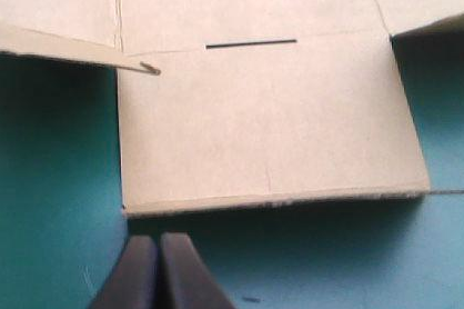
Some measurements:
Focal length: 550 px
L/R offset to the cover at (x=269, y=126) ... right 0.072 m
end effector to the cover at (x=269, y=126) axial ... 0.217 m
